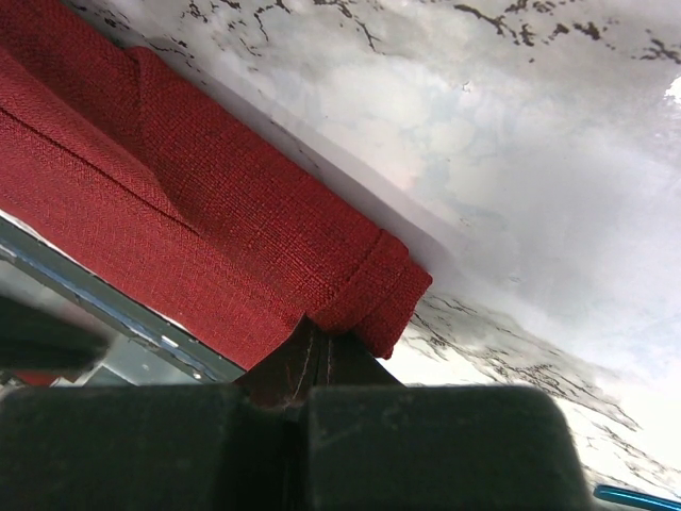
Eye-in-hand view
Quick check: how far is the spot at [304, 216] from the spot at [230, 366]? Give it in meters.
0.265 meters.
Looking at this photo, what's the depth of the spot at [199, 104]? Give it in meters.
0.099 meters.
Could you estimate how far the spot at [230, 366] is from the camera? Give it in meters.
0.333 meters.
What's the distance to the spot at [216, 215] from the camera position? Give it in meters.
0.102 meters.
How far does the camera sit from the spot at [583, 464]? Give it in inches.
6.6 inches.
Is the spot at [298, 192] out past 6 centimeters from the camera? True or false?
True.
